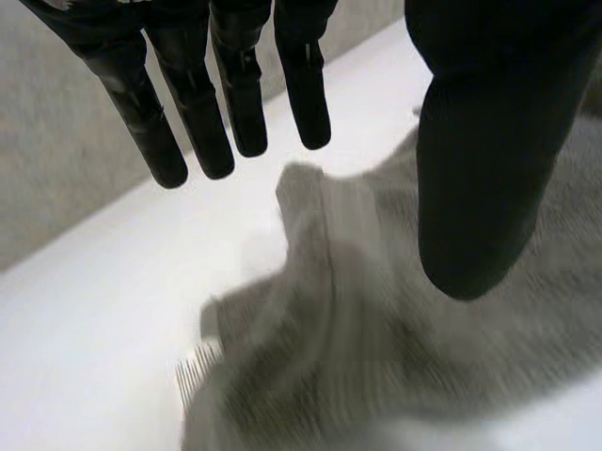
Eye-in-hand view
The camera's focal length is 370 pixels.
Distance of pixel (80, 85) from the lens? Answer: 62.9 centimetres
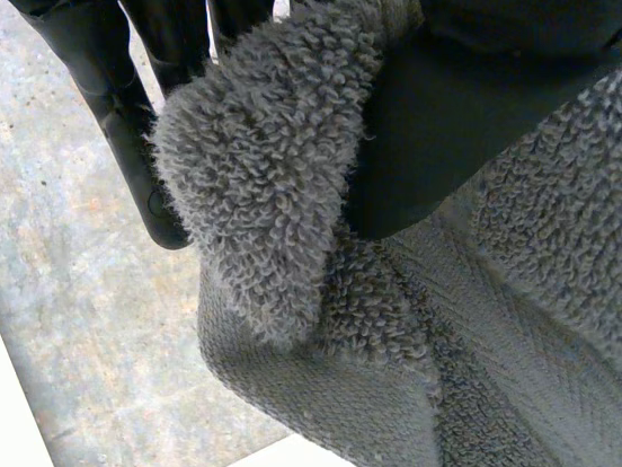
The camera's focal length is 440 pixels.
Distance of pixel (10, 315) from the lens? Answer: 59.9 centimetres
